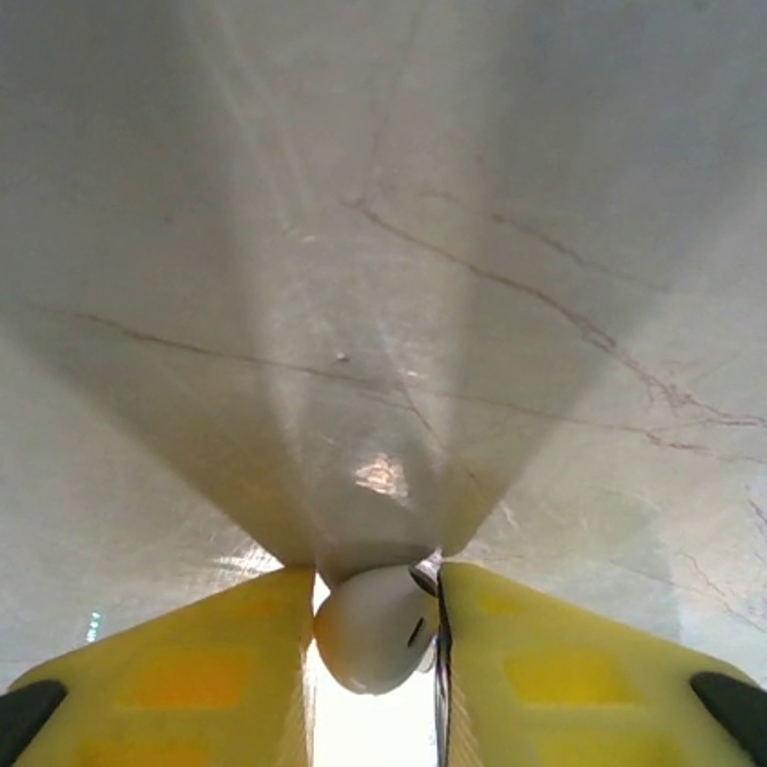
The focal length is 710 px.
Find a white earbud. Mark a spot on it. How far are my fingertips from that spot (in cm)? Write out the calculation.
Where the fingertips would meet: at (374, 603), depth ≈ 9.3 cm
White earbud: at (378, 621), depth ≈ 8.4 cm
Ahead = object depth - fingertip depth = 8.4 - 9.3 = -0.9 cm
Right of the fingertips ≈ 0.0 cm
Down from the fingertips ≈ -0.1 cm
Distance = √(ahead² + right² + down²) = √((-0.9)² + 0.0² + (-0.1)²) = 0.9 cm
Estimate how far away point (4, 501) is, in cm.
6.9
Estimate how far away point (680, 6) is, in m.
0.035
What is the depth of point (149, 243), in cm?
4.5
